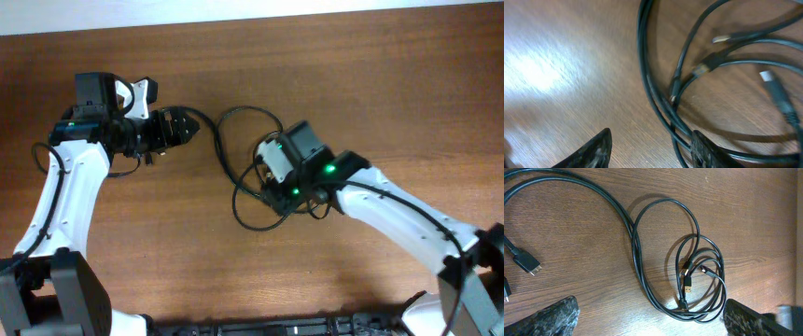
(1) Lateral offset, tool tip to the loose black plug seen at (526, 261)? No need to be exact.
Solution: Left by 14 centimetres.
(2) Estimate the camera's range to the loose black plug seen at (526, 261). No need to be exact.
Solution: Approx. 17 centimetres.
